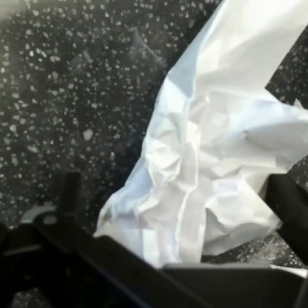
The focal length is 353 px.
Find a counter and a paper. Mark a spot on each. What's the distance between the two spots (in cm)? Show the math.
Counter: at (16, 105), depth ≈ 15.7 cm
Paper: at (199, 158), depth ≈ 14.5 cm
Offset in the image plane ≈ 8.2 cm
Depth offset = 15.7 - 14.5 = 1.2 cm
Straight-line distance = sqrt(offset in the image plane^2 + depth offset^2) = sqrt(8.2^2 + 1.2^2) = 8.3 cm
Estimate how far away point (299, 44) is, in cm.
16.5
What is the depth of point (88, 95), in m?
0.16
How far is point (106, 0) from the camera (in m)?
0.15
